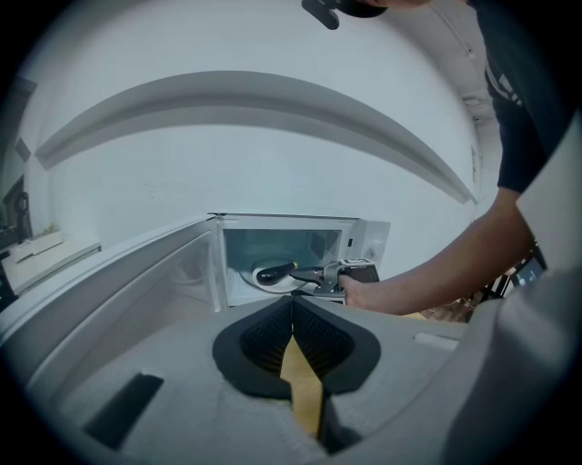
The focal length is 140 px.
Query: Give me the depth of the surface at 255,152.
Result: I'd say 537 millimeters.
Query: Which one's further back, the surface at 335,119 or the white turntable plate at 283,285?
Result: It's the surface at 335,119.
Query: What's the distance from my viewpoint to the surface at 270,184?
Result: 584 millimeters, roughly.
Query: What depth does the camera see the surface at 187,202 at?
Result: Estimated at 514 millimeters.
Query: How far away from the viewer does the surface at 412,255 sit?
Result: Somewhere near 971 millimeters.
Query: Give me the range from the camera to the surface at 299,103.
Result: The surface at 299,103 sits about 512 millimeters away.
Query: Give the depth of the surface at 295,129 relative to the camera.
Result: Somewhere near 550 millimeters.
